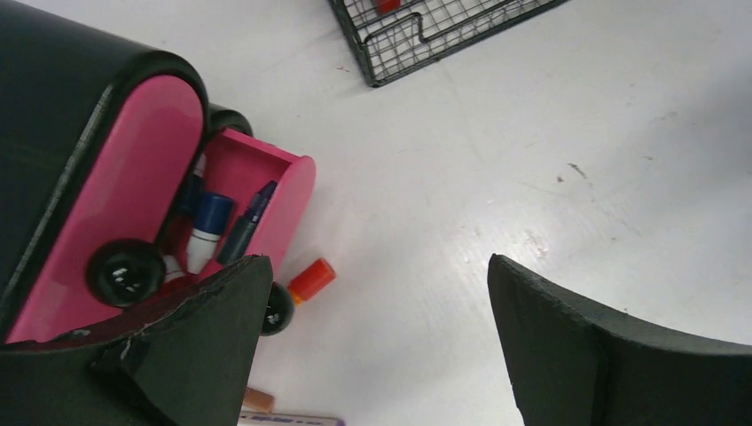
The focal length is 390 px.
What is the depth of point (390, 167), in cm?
32.3
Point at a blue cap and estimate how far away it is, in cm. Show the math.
Location: (217, 204)
Endpoints: (207, 233), (220, 194)
Apparent size = sqrt((220 - 207)^2 + (233 - 194)^2) = 41 px
Actual size: about 2.5 cm
Distance from the camera = focal length * actual size / apparent size = 390 * 2.5 / 41 = 23.8 cm
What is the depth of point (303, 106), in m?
0.342
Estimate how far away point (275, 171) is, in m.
0.242
